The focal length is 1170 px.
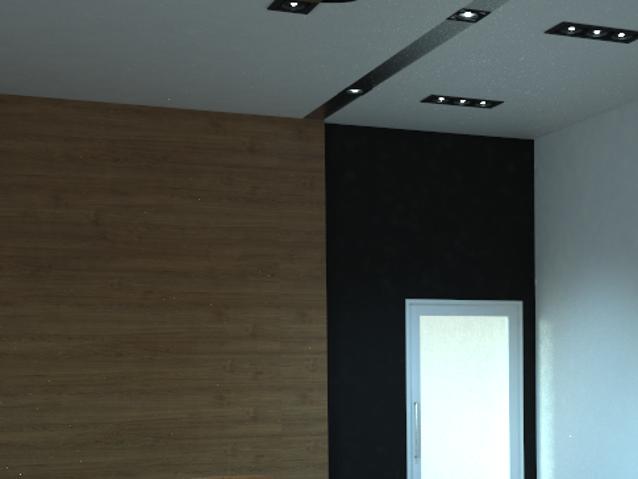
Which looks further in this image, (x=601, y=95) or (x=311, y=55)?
(x=601, y=95)

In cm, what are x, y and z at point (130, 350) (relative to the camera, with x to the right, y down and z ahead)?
(-154, 92, 977)

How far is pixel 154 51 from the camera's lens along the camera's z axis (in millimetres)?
8396

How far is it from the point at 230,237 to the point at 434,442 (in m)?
2.65

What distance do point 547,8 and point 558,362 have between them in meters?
4.28

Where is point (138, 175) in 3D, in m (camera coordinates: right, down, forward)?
(-1.46, -0.51, 9.96)

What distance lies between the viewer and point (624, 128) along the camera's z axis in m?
9.71

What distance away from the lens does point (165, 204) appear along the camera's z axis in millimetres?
9995

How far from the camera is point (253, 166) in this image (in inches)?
404

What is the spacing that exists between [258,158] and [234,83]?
1153 millimetres

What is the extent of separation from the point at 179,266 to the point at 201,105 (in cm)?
134

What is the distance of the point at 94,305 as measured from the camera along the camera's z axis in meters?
9.72

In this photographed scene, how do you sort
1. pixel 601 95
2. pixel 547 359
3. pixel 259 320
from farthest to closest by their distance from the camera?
pixel 547 359 → pixel 259 320 → pixel 601 95

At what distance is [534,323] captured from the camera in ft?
36.2

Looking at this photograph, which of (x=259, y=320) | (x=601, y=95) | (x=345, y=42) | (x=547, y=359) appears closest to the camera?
(x=345, y=42)

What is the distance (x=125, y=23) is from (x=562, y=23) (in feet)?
9.02

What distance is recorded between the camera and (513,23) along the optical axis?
7.54 m

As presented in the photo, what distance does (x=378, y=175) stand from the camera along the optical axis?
421 inches

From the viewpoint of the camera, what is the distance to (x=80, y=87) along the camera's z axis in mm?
9456

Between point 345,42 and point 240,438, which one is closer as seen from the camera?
point 345,42

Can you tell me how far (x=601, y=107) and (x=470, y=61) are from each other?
189cm

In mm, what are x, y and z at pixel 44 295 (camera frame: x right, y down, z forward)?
(-2178, 462, 9621)
